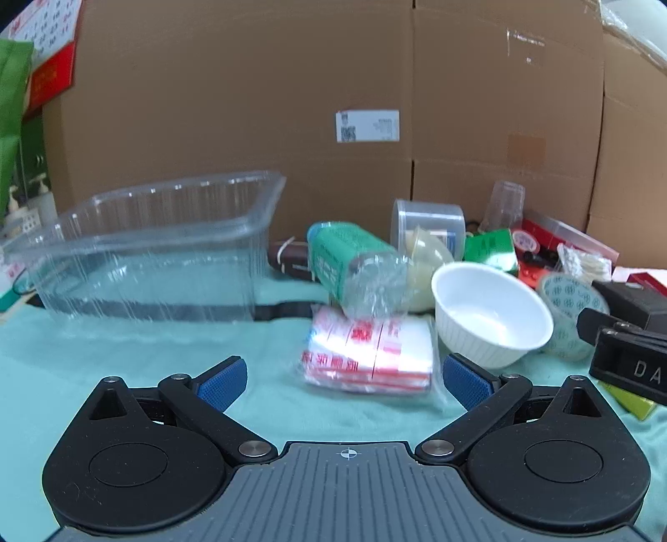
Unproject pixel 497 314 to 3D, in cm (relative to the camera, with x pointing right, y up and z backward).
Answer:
(14.9, -3.0, -28.3)

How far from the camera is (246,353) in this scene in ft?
0.850

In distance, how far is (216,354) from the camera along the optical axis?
0.258 meters

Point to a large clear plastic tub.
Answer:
(154,249)

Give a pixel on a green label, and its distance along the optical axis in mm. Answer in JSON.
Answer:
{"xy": [335, 252], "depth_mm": 253}

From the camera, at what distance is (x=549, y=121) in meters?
0.341

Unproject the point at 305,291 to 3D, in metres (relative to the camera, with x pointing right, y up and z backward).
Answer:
(-0.045, -0.009, -0.344)

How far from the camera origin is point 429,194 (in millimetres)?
407

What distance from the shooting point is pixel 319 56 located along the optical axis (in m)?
0.310

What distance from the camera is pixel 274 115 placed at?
35.1 cm

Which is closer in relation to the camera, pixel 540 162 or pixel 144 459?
pixel 144 459

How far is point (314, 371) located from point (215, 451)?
160 mm

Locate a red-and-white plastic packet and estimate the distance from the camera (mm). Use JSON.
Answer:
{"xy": [369, 355], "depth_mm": 214}

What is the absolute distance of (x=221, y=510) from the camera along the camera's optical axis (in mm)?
41

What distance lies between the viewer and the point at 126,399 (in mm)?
72

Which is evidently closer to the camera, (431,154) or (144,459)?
(144,459)

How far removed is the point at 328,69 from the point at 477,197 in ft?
0.876

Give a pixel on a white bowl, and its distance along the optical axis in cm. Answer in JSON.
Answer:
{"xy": [491, 315], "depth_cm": 28.6}

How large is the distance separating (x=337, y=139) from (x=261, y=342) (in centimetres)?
26.4

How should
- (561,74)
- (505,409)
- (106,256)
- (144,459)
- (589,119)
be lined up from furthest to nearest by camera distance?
(589,119)
(561,74)
(106,256)
(505,409)
(144,459)

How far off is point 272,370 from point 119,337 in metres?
0.184
